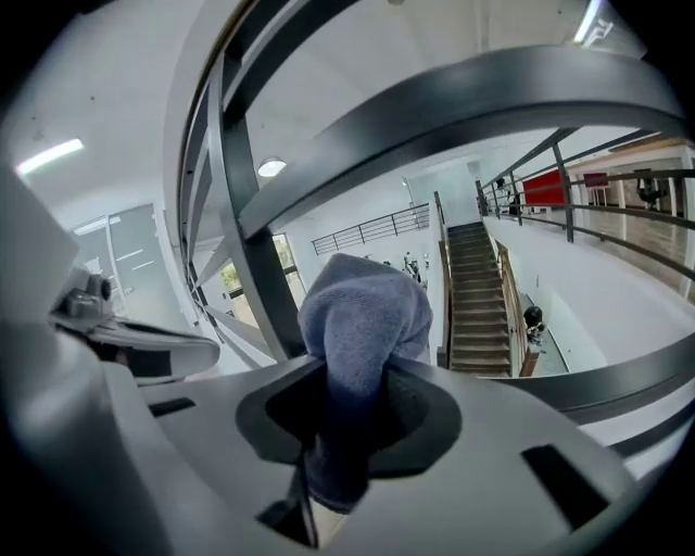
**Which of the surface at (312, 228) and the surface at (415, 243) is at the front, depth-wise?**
surface at (415, 243)

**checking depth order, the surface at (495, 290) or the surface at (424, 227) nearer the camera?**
surface at (495, 290)

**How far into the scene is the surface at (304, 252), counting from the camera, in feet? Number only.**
27.2

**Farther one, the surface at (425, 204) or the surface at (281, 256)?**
surface at (281, 256)

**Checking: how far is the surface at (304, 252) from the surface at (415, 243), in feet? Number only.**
17.7

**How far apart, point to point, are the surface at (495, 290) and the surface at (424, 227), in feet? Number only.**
11.2

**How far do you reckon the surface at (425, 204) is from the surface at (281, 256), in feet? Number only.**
21.5

